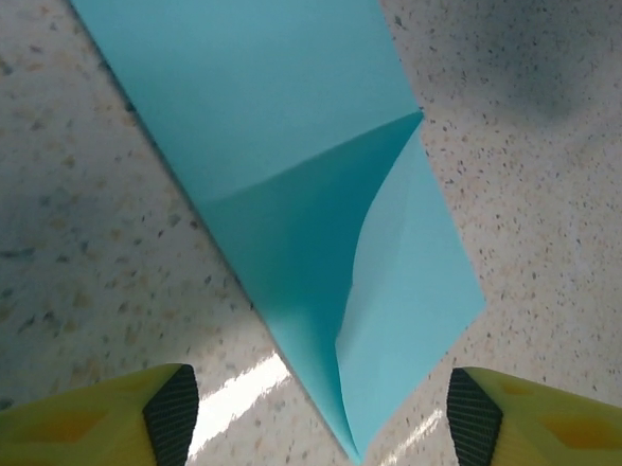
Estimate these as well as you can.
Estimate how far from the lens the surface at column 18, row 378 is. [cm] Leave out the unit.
9.7
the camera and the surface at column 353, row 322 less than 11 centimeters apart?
No.
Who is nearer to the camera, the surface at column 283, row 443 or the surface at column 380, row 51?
surface at column 283, row 443
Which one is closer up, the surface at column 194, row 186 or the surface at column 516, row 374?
surface at column 194, row 186
